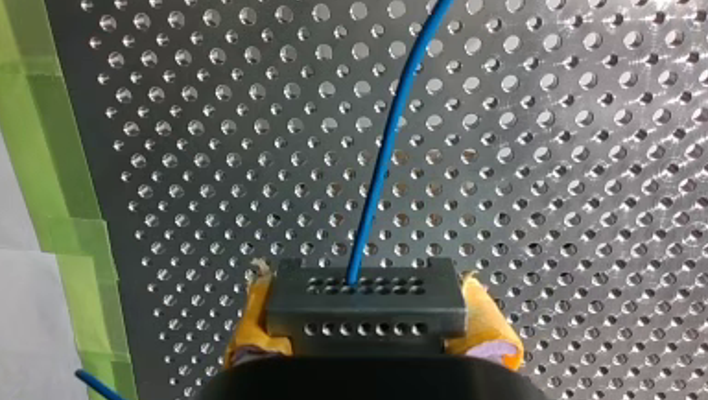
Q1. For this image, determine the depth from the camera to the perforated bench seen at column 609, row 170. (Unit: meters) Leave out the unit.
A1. 0.313

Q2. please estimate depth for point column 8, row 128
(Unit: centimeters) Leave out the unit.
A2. 34.4

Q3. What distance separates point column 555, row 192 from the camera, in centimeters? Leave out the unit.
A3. 32.2

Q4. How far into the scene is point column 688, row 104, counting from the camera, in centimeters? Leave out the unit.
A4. 29.5

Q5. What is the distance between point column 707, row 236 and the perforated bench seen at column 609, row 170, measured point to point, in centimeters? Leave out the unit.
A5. 7.3

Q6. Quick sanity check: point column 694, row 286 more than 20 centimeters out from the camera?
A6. yes

